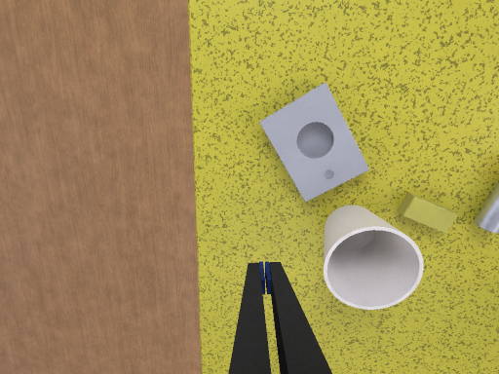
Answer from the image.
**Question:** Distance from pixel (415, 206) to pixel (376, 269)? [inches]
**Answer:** Around 3 in.

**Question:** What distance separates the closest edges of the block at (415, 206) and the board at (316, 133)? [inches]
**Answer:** Around 2 in.

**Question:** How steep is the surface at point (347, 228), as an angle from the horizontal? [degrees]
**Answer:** Around 82 degrees.

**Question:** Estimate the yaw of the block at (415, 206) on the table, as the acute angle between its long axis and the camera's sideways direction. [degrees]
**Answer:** Around 22 degrees.

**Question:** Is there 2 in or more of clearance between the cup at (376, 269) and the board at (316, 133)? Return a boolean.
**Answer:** False

